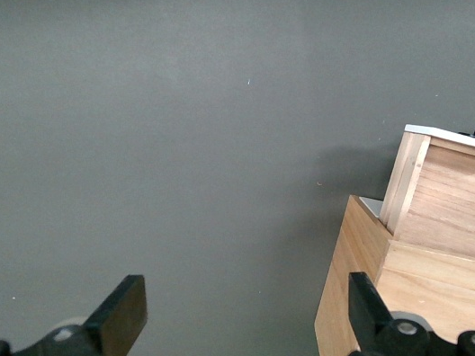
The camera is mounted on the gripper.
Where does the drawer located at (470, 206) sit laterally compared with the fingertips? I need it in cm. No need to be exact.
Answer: Roughly 28 centimeters to the right for the drawer located at (470, 206).
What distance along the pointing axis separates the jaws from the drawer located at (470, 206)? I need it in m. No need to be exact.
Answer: 0.31 meters ahead.
